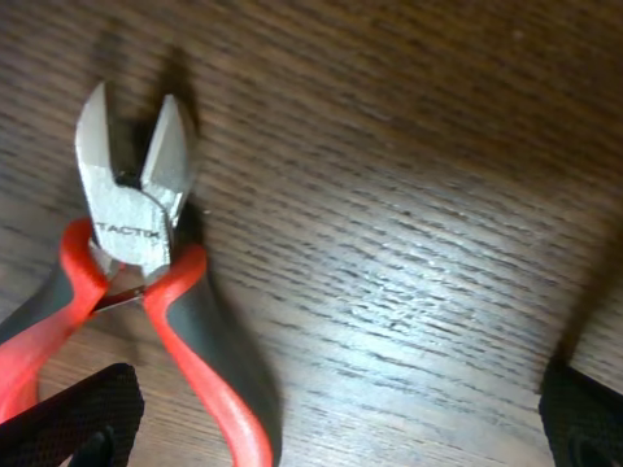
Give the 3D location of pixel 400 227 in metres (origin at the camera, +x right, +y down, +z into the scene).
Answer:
(0.016, -0.001, 0.076)

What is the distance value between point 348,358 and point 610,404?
2.02 inches

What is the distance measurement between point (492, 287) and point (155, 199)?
6.4cm

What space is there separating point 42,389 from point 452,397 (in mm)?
106

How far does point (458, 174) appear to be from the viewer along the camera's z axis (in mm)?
69

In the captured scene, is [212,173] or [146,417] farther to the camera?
[146,417]

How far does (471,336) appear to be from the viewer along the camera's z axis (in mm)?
89

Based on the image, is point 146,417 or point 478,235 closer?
point 478,235

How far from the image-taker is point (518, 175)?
6.8 centimetres

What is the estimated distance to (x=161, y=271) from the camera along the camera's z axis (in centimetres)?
7.5

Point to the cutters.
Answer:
[143,299]

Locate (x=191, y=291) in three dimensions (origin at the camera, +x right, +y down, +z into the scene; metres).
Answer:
(-0.021, 0.010, 0.076)

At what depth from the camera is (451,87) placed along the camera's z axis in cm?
6.2

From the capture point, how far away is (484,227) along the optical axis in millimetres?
74

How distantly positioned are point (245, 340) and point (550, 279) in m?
0.066

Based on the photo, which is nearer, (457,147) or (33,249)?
(457,147)

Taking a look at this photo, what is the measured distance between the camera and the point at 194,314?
79 mm

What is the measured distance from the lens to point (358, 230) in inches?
3.05
